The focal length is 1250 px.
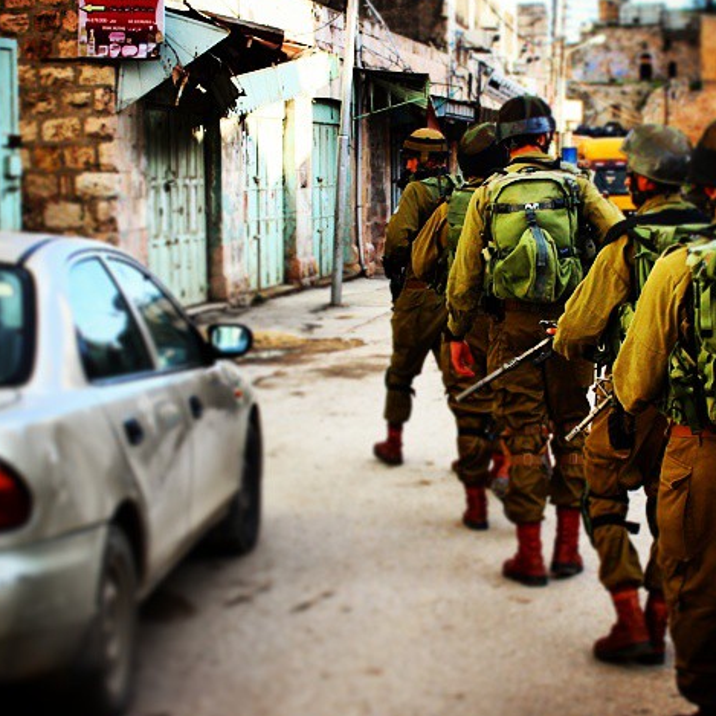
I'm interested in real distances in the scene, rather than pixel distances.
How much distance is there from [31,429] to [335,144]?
1829cm

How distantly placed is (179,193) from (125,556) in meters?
11.4

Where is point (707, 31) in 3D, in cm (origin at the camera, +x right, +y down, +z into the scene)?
(1974, -1845, 7021)

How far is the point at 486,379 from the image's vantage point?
5.59 metres

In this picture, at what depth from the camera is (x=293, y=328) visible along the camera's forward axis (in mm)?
13906

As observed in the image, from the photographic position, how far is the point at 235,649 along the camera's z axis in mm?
4367

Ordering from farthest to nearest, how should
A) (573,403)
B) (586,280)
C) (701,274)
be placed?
(573,403), (586,280), (701,274)

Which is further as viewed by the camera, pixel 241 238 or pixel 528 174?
pixel 241 238

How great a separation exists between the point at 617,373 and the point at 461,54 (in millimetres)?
27210

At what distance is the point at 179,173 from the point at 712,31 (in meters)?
62.1

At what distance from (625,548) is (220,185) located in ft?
37.9

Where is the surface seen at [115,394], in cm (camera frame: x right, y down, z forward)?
(-71, 11, 366)

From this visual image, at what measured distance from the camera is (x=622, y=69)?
73030 mm

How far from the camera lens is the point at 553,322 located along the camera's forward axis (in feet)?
17.9

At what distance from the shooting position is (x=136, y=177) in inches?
513

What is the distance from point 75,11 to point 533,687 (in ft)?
32.8

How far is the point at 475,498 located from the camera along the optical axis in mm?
6254

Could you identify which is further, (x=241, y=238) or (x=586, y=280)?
(x=241, y=238)

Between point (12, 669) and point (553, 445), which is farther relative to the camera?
point (553, 445)

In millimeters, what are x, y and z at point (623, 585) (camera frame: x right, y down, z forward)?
(962, 824, 4523)

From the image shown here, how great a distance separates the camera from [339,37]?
19554mm

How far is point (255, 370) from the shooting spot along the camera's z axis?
11.2 meters

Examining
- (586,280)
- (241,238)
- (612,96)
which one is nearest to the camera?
(586,280)
